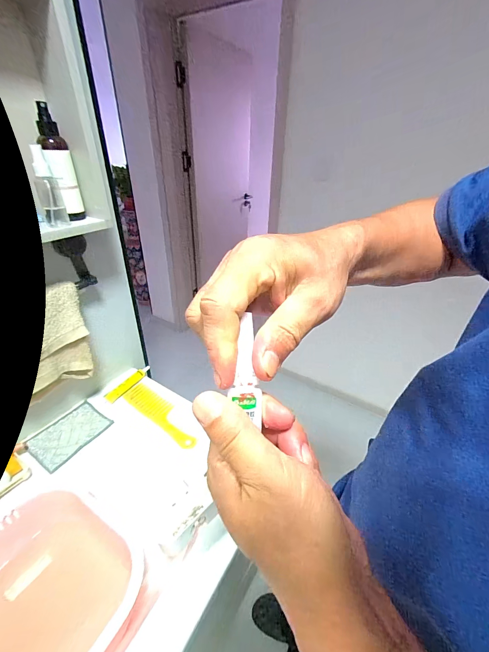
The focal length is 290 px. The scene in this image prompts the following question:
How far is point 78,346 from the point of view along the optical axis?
0.571 metres

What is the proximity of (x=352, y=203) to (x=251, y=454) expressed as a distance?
0.428m

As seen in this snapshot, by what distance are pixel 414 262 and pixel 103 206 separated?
0.501m

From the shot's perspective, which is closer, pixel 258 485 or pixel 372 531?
pixel 258 485

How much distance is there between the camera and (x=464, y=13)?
0.259m

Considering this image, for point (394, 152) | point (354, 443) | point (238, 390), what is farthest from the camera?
point (354, 443)

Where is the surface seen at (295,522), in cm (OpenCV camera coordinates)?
(2.4, 9.1, 13.5)

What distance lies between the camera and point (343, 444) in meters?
1.381

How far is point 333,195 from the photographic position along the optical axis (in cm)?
44.5

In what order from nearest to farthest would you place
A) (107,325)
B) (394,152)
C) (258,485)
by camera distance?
(258,485)
(394,152)
(107,325)

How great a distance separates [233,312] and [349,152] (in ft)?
1.166

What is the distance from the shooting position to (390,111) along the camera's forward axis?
0.348 metres

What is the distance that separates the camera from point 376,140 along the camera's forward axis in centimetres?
37.7

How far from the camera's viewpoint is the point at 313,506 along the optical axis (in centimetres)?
13.9

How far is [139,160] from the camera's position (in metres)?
1.657

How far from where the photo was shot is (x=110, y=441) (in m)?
0.615

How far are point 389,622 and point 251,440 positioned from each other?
11.2cm

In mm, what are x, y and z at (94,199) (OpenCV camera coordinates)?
(-265, -222, 512)

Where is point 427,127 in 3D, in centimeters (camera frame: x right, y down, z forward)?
(22.1, -23.9, 35.1)

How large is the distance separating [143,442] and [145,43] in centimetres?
114.4

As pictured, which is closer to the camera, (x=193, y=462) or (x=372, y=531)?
(x=372, y=531)

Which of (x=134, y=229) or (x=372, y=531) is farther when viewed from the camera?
(x=134, y=229)
